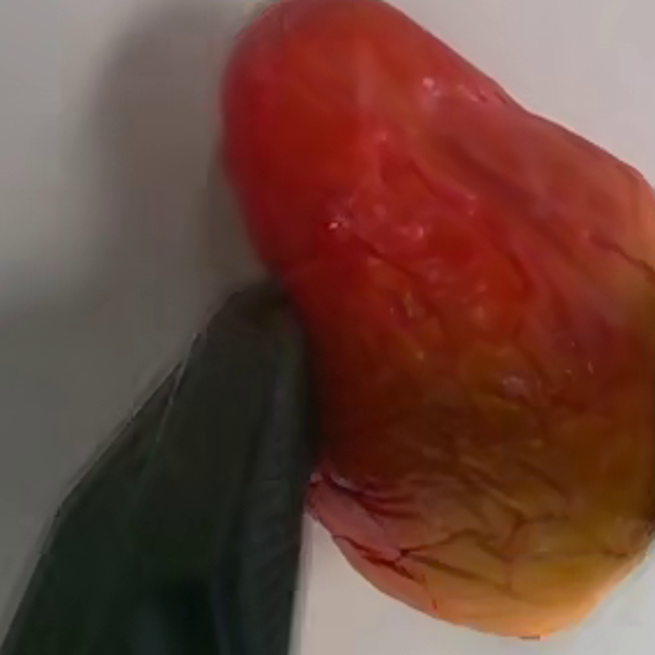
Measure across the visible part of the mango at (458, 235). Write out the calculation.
Real size: about 6.2 cm
Edges: (403, 14), (556, 630)
Size in the image = sqrt((556 - 403)^2 + (630 - 14)^2) = 635 px
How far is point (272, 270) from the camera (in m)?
0.085
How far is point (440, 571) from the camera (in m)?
0.085
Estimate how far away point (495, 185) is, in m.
0.082
